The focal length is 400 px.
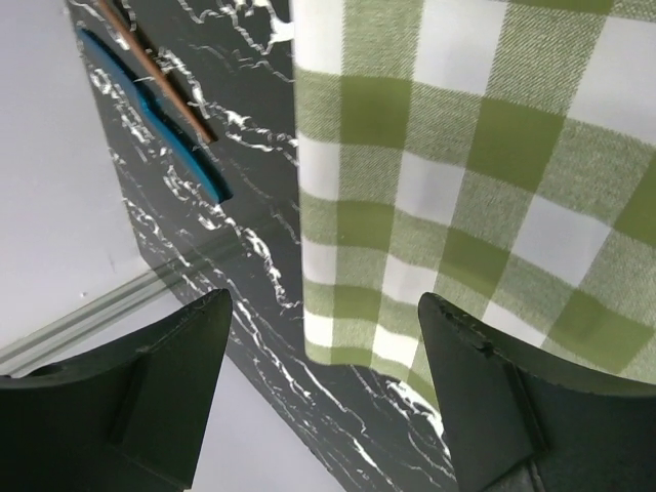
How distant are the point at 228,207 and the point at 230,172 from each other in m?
0.04

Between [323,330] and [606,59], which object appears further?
[323,330]

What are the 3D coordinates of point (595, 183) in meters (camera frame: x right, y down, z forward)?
(0.076, -0.019, 0.112)

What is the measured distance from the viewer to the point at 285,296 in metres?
0.30

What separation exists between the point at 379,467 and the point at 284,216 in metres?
0.22

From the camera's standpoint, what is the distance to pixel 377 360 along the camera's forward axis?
0.801 feet

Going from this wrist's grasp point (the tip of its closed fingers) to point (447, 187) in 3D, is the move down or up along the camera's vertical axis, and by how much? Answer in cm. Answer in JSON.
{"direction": "up", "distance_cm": 4.3}

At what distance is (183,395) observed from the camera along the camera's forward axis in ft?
0.33

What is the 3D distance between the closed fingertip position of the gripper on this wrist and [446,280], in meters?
0.06

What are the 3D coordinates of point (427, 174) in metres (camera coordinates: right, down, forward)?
(0.038, -0.029, 0.152)

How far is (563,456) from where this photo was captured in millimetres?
63

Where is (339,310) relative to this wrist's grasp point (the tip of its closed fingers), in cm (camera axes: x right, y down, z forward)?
(0.8, 1.5, 8.1)

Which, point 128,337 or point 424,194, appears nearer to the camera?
point 128,337

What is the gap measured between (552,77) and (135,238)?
0.55 m

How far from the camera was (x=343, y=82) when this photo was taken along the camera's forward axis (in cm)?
14.9

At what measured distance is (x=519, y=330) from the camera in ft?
0.51

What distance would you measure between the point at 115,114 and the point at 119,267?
0.25m

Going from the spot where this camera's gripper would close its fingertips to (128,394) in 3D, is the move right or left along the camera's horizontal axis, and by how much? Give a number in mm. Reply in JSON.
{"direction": "left", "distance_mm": 35}

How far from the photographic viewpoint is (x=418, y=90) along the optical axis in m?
0.14

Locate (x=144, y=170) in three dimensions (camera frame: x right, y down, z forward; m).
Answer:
(-0.183, -0.078, 0.391)

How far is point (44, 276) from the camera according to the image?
47.6 centimetres

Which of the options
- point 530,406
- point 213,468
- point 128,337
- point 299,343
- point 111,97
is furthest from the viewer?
point 213,468

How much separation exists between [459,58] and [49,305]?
1.866 feet

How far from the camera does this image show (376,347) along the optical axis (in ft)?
0.78

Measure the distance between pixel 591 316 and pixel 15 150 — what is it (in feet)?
1.55

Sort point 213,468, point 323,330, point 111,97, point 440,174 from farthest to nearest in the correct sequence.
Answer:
1. point 213,468
2. point 111,97
3. point 323,330
4. point 440,174

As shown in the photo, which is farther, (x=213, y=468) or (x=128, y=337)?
(x=213, y=468)
